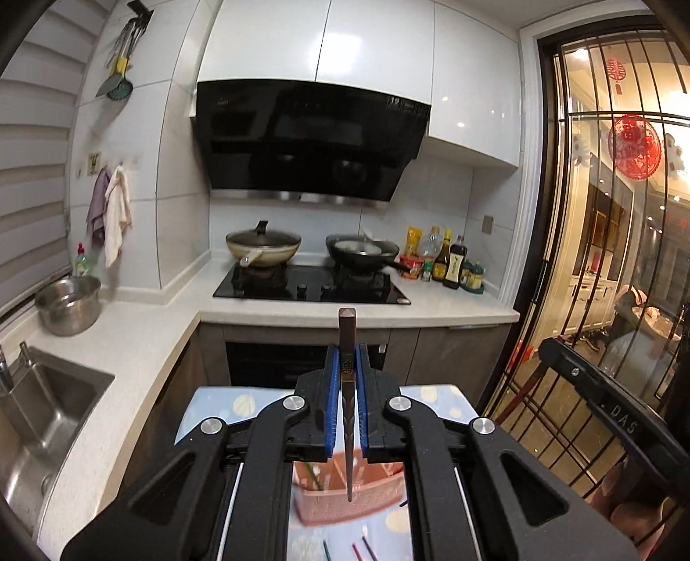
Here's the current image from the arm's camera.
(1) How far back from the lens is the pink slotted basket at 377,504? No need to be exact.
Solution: ~32 cm
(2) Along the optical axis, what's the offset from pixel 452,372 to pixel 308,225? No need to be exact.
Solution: ~25 cm
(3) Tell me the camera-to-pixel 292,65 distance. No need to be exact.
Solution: ~74 cm
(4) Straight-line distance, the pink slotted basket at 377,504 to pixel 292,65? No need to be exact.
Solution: ~124 cm
